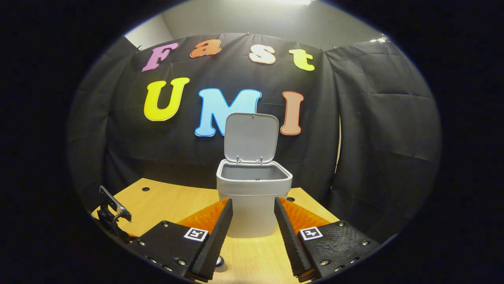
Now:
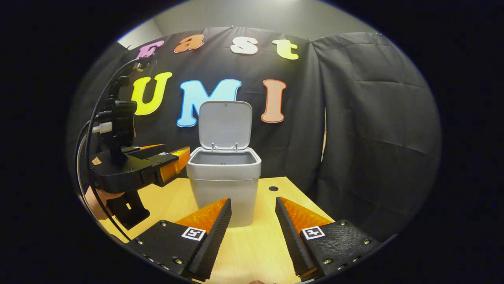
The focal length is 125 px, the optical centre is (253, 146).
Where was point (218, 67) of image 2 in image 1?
[237, 75]
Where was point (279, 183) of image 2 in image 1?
[295, 193]
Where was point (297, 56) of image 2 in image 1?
[313, 67]
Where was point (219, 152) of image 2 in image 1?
[244, 165]
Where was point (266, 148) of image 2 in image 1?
[284, 159]
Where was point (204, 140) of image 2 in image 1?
[228, 153]
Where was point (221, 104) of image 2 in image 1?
[249, 117]
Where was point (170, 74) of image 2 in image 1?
[187, 80]
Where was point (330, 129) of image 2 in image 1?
[344, 142]
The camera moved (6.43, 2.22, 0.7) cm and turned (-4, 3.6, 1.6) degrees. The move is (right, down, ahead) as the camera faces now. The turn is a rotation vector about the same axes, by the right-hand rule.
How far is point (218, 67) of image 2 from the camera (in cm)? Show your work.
In image 1: (237, 75)
Lens distortion: too large to triangulate
Estimated depth ≈ 58.6 cm
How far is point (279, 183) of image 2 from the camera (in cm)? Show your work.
In image 1: (295, 193)
Lens distortion: too large to triangulate
Estimated depth ≈ 69.6 cm
